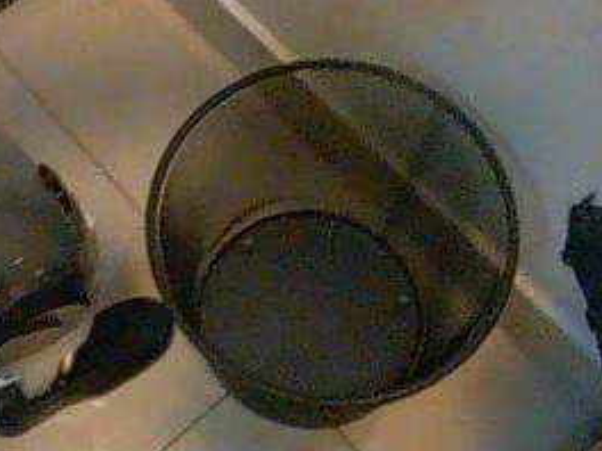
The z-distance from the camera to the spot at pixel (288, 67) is 742mm.
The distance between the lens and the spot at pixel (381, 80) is 752mm.
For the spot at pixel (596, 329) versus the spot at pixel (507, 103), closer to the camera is the spot at pixel (596, 329).
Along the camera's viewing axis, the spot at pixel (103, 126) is 877mm out.
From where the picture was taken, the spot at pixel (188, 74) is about 888mm away.
